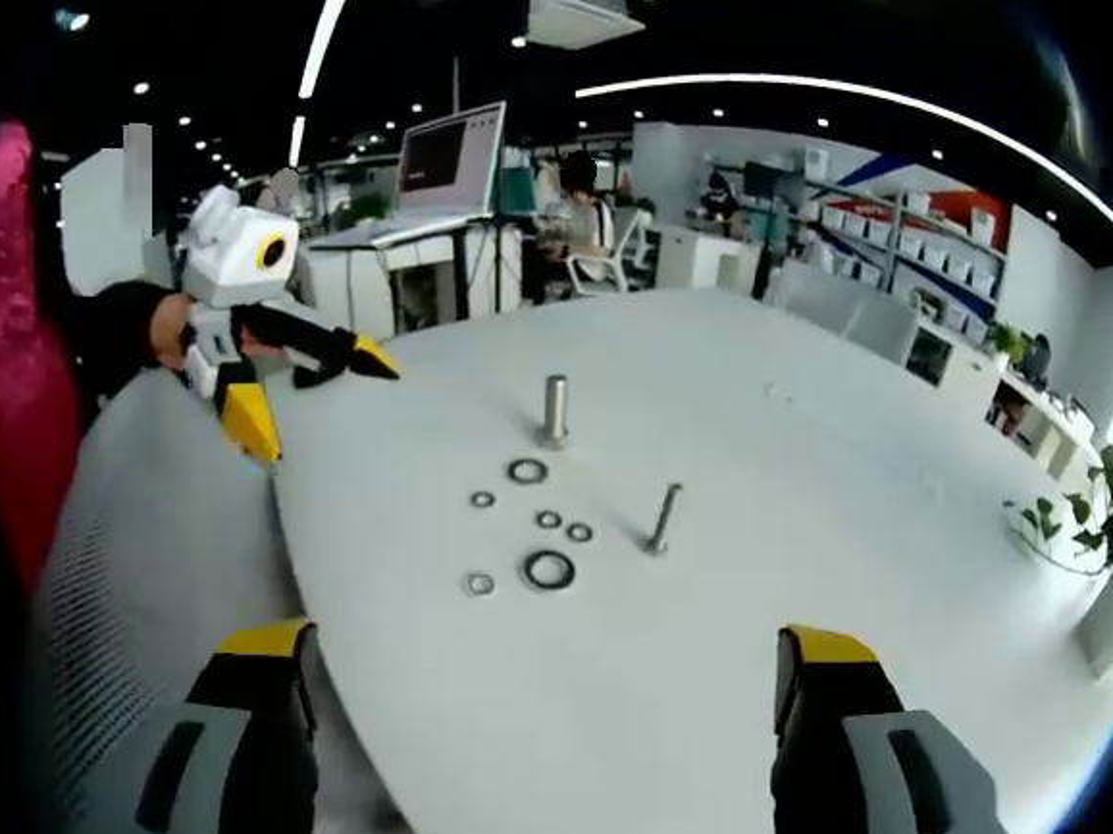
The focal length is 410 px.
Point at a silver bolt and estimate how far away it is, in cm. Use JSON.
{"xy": [657, 546], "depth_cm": 27.0}
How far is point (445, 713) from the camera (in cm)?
18.1
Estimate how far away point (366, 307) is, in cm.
186.1
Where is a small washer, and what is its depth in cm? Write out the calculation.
Pixel: (549, 571)
Opposite edges: (522, 571), (574, 571)
Apparent size = 574 - 522 = 52 px
Physical size ≈ 3.4 cm
Distance = focal length · physical size / apparent size = 410 · 3.4 / 52 = 26.8 cm
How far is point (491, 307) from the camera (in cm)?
208.3
